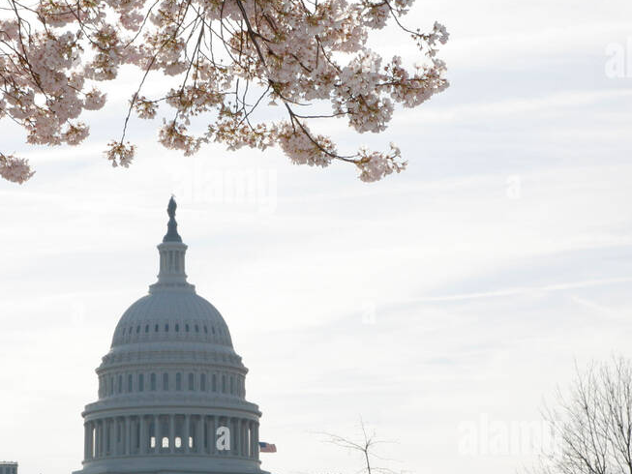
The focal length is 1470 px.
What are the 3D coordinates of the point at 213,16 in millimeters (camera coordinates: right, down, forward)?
(-832, -1786, 11920)

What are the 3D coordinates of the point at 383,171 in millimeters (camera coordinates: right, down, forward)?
(537, -520, 11781)

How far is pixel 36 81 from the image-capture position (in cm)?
1216

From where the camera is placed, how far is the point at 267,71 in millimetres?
11214

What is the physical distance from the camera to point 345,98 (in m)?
10.8

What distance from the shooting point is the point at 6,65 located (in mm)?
12782

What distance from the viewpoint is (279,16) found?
36.8ft

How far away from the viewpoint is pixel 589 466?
30.2m

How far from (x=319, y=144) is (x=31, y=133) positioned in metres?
2.93

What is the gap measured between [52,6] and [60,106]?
3.31 ft

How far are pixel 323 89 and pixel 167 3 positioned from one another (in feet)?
7.58

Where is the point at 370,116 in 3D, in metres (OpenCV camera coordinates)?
(0.39, -0.88, 10.81)

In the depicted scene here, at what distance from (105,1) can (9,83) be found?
153 centimetres

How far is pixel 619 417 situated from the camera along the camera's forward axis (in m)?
31.8

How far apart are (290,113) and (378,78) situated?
73 centimetres

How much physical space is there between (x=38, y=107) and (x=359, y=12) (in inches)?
122

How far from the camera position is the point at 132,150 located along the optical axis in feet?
41.1

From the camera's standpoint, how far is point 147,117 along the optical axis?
1197 centimetres
